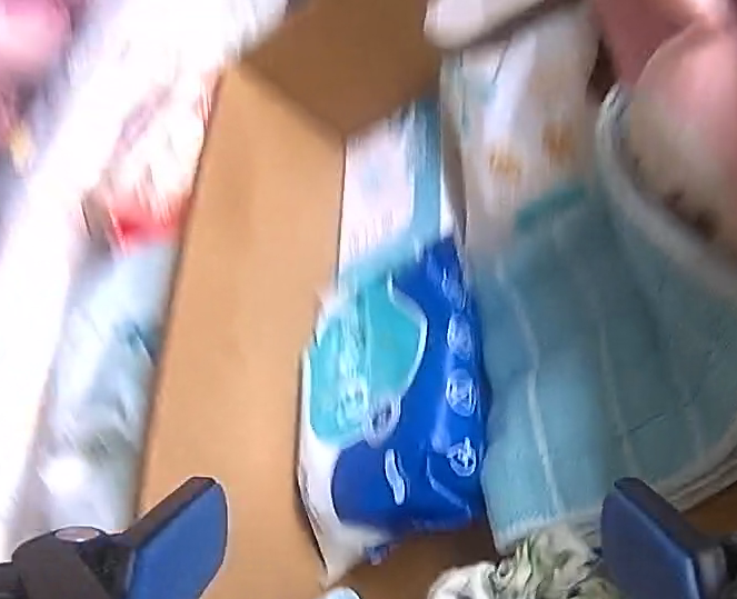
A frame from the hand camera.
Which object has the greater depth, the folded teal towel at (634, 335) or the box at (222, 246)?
box
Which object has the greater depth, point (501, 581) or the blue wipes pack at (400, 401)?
blue wipes pack at (400, 401)
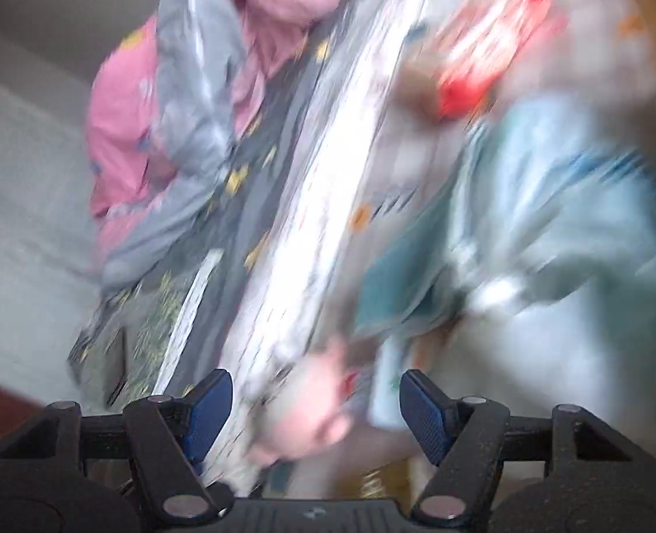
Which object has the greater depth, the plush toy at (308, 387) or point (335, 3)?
point (335, 3)
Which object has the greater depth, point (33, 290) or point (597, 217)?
point (33, 290)
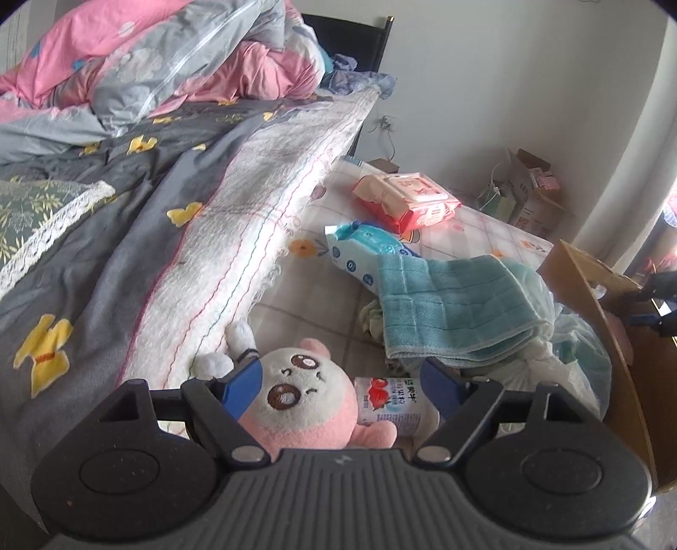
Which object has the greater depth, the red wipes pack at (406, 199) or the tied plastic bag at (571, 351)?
red wipes pack
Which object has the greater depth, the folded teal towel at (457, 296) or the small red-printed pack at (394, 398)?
folded teal towel
